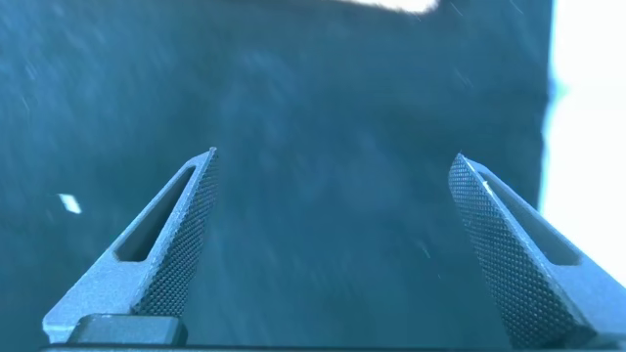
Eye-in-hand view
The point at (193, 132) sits 0.336 meters from the camera.
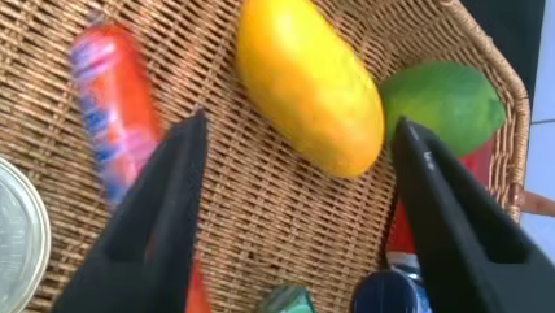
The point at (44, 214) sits 0.140 meters from the camera.
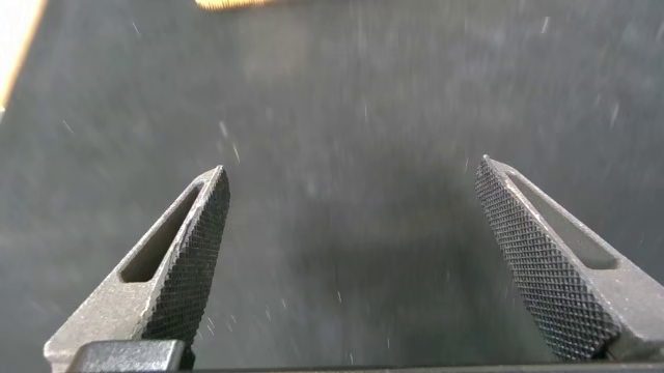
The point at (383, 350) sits 0.200 meters from the camera.
